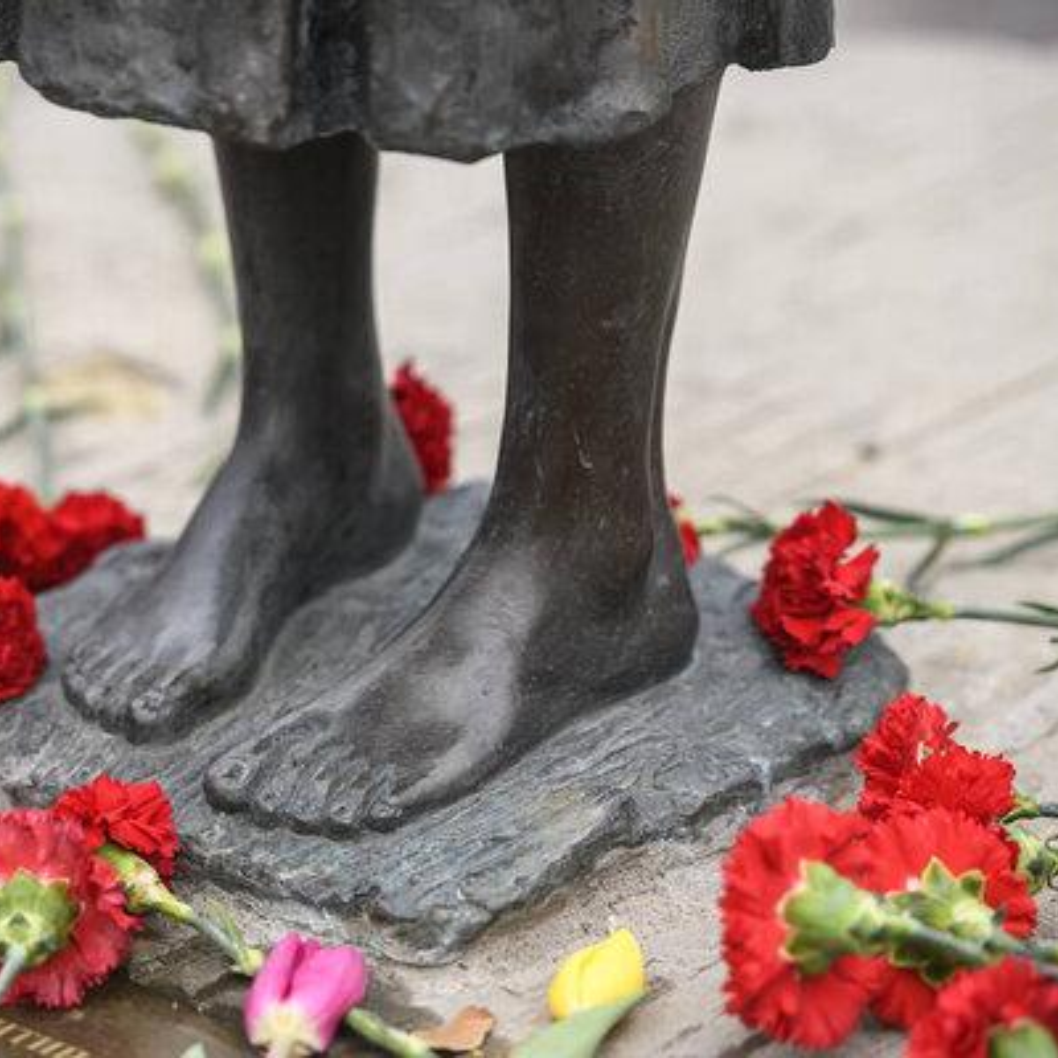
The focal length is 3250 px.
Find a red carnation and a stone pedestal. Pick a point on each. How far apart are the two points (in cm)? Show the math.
Red carnation: at (768, 929), depth ≈ 87.0 cm
Stone pedestal: at (472, 834), depth ≈ 98.0 cm
Difference in the image plane ≈ 7.7 cm
Depth difference = 98.0 - 87.0 = 11.0 cm
Distance = sqrt(difference in the image plane^2 + depth difference^2) = sqrt(7.7^2 + 11.0^2) = 13.4 cm
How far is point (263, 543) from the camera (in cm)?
107.1
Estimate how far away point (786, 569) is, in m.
1.064
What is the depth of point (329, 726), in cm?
100.1
